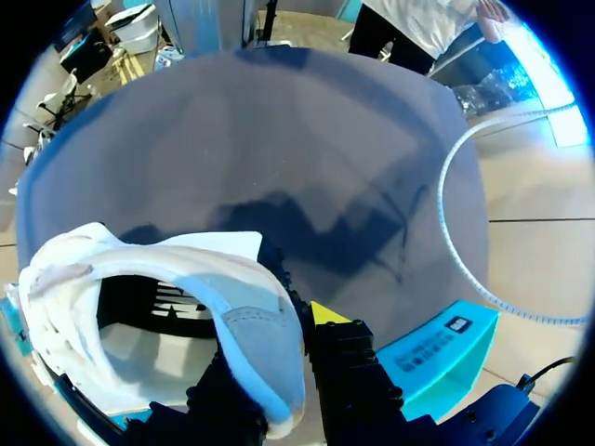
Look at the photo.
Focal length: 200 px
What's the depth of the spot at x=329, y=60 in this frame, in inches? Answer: 11.7 inches.
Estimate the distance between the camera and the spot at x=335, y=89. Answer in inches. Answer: 11.7 inches.
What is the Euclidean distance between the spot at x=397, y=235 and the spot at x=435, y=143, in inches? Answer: 10.4 inches.
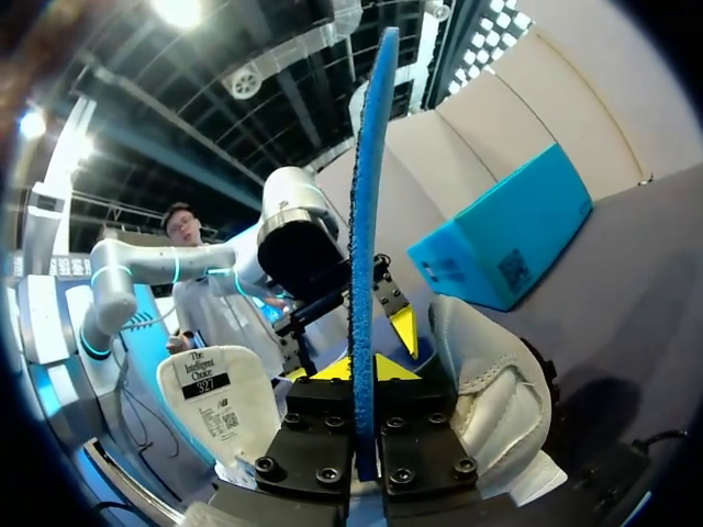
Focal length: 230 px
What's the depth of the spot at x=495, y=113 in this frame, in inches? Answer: 61.8 inches.
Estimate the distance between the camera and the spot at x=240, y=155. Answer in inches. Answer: 168.0 inches.
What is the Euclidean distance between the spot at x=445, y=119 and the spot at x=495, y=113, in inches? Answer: 21.0 inches.
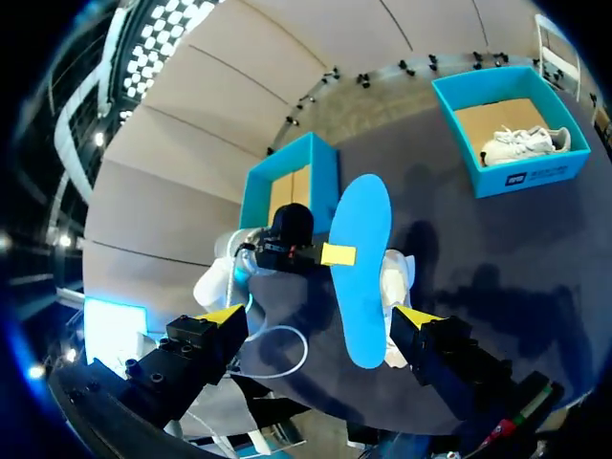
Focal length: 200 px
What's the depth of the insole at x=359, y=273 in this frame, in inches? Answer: 9.2 inches.
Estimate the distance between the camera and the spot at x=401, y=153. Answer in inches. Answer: 21.0 inches.
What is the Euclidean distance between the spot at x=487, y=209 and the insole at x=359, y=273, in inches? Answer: 15.3 inches.
